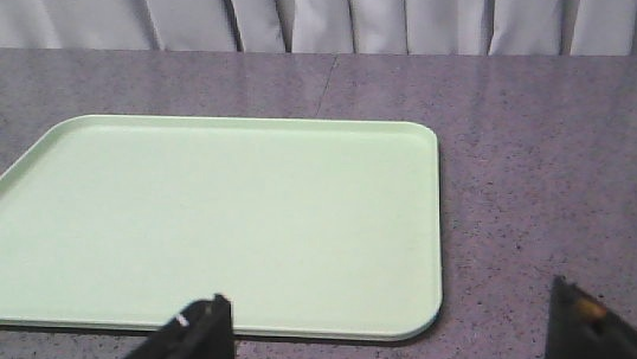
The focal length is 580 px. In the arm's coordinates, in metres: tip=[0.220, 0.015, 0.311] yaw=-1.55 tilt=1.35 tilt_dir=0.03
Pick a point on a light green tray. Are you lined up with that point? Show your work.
Light green tray: at (135, 215)
Going straight down, the gripper lands: below the image
Error right in the image: about -0.208 m
Error up in the image: about 0.299 m
Image right, in the arm's axes = (cos(yaw), sin(yaw)) = (cos(-1.55), sin(-1.55)) = (0.021, -1.000)
Image up, in the arm's axes = (-sin(yaw), cos(yaw)) = (1.000, 0.021)
Move = error right * image right + error up * image up = -0.208 * (0.021, -1.000) + 0.299 * (1.000, 0.021) = (0.295, 0.214) m
Goal = tip + move = (0.220, 0.015) + (0.295, 0.214) = (0.515, 0.229) m
Distance to move = sqrt(0.295^2 + 0.214^2) = 0.364 m
Lined up (within 0.02 m)? 0.364 >= 0.02, so no
